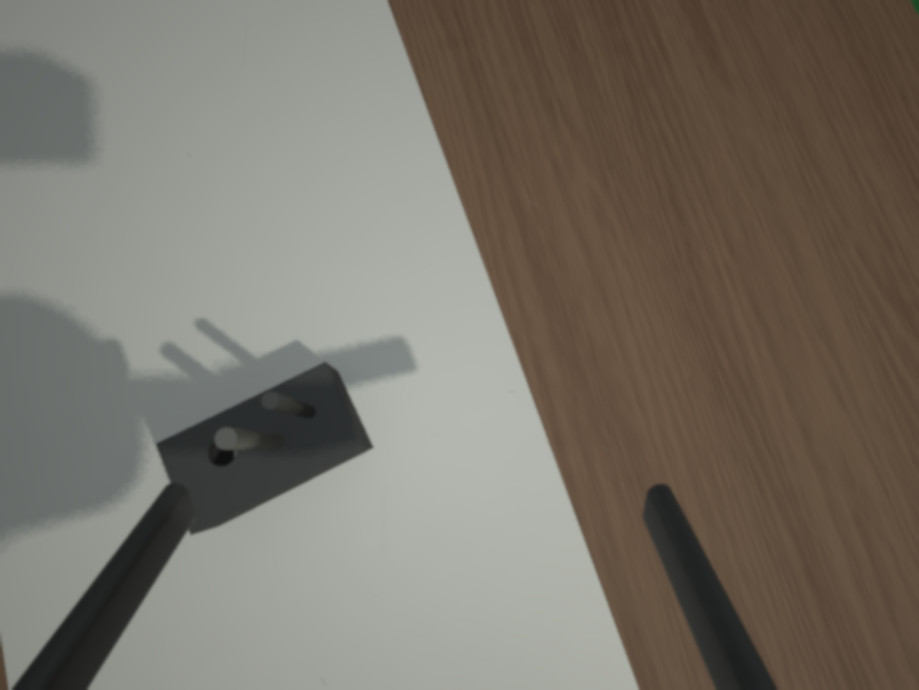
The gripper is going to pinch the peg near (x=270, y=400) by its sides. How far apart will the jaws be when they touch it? Approx. 5mm.
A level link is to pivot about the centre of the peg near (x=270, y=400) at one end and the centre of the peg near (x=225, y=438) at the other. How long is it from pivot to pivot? Approx. 15mm.
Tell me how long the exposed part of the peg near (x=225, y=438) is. Approx. 41mm.
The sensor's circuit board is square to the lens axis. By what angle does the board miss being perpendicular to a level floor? Approx. 78 deg.
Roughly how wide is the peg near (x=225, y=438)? Approx. 6mm.
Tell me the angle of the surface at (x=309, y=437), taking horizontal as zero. Approx. 0 deg.
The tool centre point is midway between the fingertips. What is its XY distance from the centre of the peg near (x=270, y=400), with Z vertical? Approx. 51mm.
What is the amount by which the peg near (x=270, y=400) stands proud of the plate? Approx. 41mm.
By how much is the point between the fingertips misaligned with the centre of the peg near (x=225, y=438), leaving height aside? Approx. 57mm.
